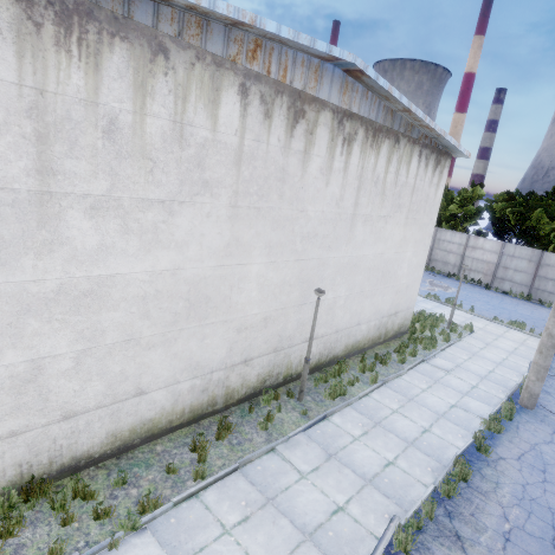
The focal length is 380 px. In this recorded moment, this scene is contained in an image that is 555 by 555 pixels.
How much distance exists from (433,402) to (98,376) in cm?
949

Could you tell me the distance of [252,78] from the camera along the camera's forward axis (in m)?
7.65

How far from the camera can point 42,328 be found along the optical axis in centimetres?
644

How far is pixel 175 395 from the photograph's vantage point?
8734 mm

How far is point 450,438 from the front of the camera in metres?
9.95

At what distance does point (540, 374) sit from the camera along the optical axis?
37.9 feet

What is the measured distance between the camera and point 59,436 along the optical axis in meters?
7.19

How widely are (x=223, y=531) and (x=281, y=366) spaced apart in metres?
4.85

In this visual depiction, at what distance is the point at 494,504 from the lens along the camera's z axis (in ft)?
26.0

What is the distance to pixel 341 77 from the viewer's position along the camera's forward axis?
931 centimetres

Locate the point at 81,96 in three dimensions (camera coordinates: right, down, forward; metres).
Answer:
(-2.86, -2.67, 5.82)

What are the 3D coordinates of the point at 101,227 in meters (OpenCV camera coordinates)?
(-2.90, -0.83, 6.57)

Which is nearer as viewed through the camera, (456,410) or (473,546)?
(473,546)

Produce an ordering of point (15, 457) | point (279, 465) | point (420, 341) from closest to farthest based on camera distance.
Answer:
point (15, 457), point (279, 465), point (420, 341)

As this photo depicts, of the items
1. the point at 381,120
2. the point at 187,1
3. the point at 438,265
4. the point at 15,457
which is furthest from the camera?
the point at 438,265

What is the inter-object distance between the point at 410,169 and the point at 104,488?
12.3m

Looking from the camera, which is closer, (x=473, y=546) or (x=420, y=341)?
(x=473, y=546)

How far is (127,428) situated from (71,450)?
1016 mm

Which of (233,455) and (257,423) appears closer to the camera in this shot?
(233,455)

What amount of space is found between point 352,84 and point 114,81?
606 centimetres

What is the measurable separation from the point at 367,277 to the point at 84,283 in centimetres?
903

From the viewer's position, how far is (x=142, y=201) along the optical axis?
691cm

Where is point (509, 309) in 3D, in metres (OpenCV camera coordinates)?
(15.26, 2.08, 23.61)
